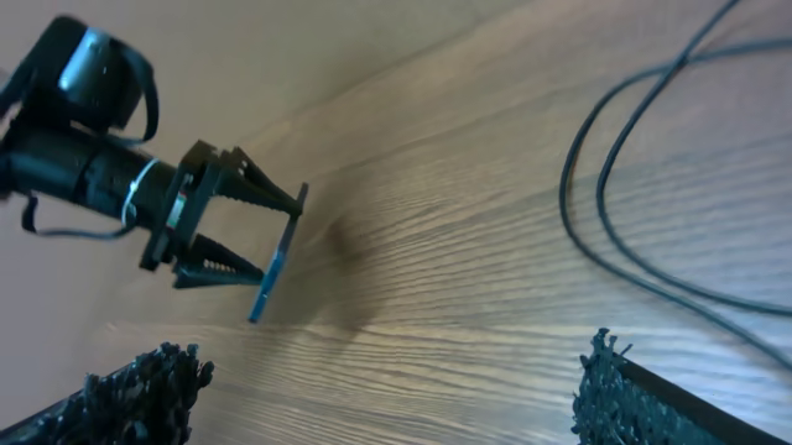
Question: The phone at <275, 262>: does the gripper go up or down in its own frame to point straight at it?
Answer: down

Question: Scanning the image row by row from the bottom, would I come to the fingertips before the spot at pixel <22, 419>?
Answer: no

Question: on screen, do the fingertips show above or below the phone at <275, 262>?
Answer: below

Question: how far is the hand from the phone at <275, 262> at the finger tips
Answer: 22.9cm

